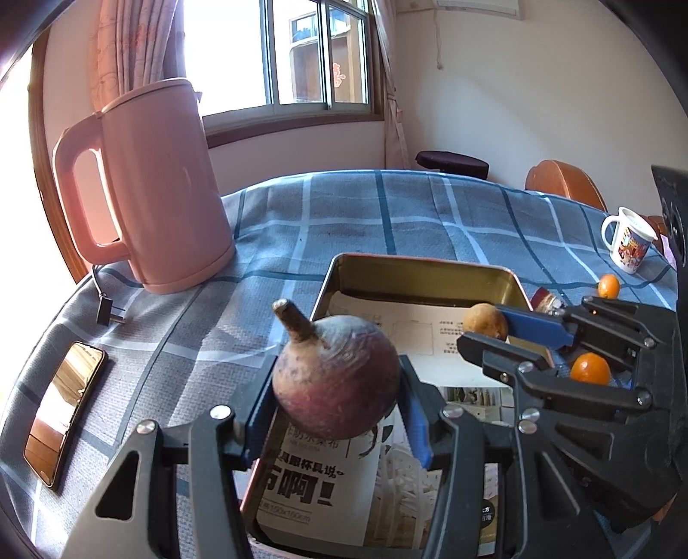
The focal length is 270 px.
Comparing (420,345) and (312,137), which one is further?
(312,137)

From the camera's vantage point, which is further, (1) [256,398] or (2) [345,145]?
(2) [345,145]

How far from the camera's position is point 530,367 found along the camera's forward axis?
8.7 cm

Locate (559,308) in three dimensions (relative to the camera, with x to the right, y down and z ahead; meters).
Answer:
(0.188, 0.012, 0.163)

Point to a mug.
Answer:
(628,245)

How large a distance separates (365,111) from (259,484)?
2333 mm

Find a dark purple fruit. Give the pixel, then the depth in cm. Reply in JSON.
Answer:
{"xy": [335, 378], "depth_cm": 7.9}

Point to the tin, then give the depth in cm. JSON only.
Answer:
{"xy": [434, 263], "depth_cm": 19.4}

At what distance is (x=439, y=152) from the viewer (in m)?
1.925

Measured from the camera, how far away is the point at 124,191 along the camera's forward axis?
185 mm

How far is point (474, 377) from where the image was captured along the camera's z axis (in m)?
0.158

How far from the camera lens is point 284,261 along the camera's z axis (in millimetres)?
276

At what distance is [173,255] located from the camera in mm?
242

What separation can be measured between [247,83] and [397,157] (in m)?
1.527

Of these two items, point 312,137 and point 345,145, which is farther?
point 345,145

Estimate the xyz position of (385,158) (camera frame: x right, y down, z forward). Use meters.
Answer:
(0.446, -1.238, 2.136)

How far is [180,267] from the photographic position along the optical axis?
0.822 feet

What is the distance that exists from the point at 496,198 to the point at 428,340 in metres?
0.292

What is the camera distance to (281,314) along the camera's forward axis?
0.277 ft

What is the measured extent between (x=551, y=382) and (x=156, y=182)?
33.0 cm

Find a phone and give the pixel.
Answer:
(64, 413)

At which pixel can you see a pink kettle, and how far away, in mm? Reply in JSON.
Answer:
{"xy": [163, 189], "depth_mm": 209}
